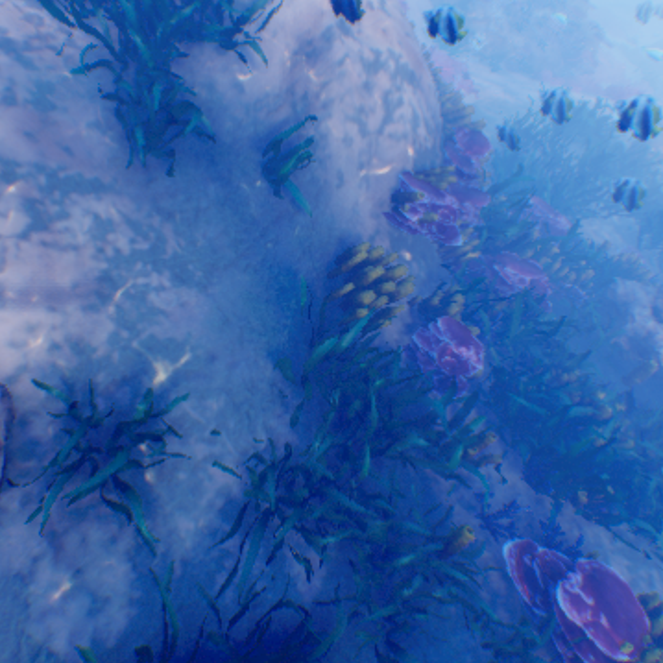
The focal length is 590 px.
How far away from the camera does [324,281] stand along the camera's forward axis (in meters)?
8.08

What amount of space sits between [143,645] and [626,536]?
6.84 m

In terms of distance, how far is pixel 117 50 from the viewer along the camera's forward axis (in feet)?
23.2

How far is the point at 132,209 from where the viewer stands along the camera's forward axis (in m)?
6.63

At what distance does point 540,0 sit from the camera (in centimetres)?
2419

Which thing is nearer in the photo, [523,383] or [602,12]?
[523,383]

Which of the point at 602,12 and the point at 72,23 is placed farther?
the point at 602,12

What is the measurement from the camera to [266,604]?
5834 mm

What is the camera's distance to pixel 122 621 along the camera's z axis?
5.20 meters

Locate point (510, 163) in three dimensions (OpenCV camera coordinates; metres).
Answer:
(4.60, -4.39, 15.28)

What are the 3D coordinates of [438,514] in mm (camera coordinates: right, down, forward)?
(1290, 2206, 7444)

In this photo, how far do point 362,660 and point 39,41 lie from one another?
754 centimetres

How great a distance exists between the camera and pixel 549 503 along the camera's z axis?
26.8 ft

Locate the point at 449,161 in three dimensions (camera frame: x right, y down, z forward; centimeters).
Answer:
(202, -297, 1016)

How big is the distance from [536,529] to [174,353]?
5.19 meters

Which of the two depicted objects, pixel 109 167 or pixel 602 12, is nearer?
pixel 109 167

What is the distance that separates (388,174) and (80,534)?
641 centimetres

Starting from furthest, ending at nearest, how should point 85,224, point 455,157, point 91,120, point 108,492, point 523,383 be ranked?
point 455,157
point 523,383
point 91,120
point 85,224
point 108,492

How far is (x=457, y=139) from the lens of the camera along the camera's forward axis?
1023cm

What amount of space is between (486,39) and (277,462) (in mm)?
20314

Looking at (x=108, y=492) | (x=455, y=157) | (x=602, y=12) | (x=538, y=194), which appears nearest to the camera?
(x=108, y=492)

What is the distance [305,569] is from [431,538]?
1602mm

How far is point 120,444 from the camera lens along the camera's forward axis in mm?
5322
